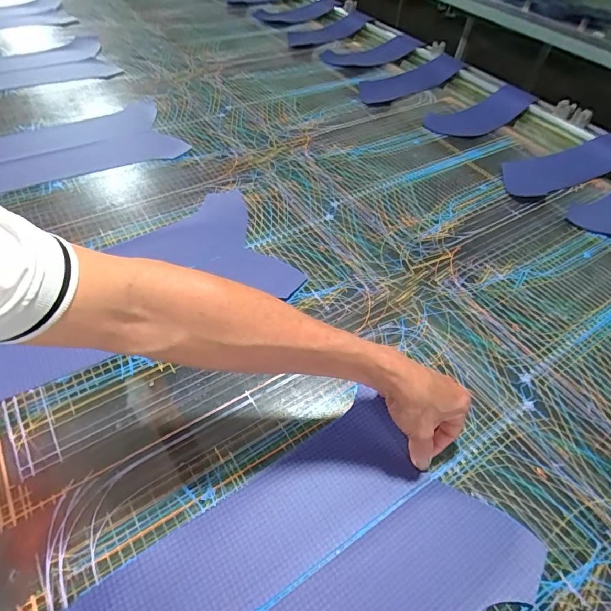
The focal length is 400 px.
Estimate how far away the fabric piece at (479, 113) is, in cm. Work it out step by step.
Edge pixels: (435, 133), (531, 95)
Physical span: about 23.2 cm
Span in pixels = sqrt((531 - 435)^2 + (133 - 95)^2) = 103 px
Depth = focal length * physical span / span in pixels = 400 * 23.2 / 103 = 90.1 cm
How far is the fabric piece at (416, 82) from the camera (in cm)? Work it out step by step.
Edge pixels: (359, 97), (461, 63)
Physical span: about 27.7 cm
Span in pixels = sqrt((461 - 359)^2 + (97 - 63)^2) = 108 px
Depth = focal length * physical span / span in pixels = 400 * 27.7 / 108 = 102.6 cm
